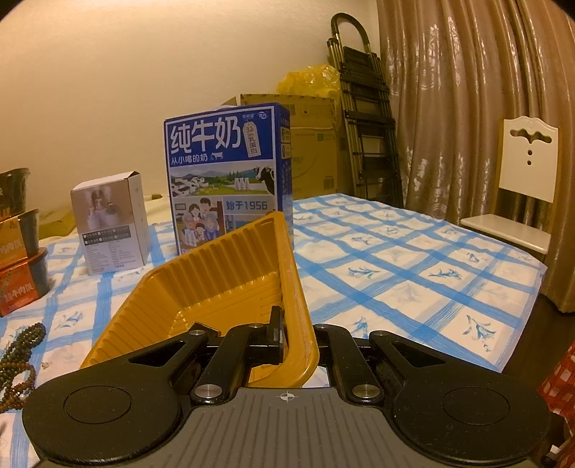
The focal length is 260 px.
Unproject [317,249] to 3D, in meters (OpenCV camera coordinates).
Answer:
(0.061, 0.000, 0.538)

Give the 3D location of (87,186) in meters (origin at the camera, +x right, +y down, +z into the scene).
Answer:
(-0.382, -0.120, 0.400)

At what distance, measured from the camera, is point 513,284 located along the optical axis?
0.342 m

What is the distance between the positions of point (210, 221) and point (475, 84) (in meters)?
1.568

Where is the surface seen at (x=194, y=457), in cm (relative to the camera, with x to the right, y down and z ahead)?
(-1.7, 3.8, 3.6)

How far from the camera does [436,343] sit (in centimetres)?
25.6

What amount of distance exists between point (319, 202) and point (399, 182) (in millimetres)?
1088

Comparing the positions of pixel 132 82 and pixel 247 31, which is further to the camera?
pixel 247 31

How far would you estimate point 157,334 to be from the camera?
259 mm

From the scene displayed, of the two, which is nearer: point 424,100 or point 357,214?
point 357,214

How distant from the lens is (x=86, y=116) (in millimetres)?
892

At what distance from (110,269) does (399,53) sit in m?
2.024

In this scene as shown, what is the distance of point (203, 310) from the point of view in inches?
12.85

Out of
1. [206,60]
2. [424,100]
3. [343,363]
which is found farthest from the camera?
[424,100]

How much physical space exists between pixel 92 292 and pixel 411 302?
52.6 centimetres

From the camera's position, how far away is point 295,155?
36.32 inches

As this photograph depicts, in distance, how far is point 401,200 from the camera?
5.835ft

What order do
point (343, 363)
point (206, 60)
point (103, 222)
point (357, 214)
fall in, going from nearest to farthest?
point (343, 363), point (103, 222), point (357, 214), point (206, 60)

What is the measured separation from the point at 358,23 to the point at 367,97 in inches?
25.88

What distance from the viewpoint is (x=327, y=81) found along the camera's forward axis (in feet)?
3.877

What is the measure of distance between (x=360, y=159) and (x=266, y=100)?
879 millimetres

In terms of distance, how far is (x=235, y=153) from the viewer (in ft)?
1.388

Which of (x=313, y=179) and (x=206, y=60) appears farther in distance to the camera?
(x=206, y=60)
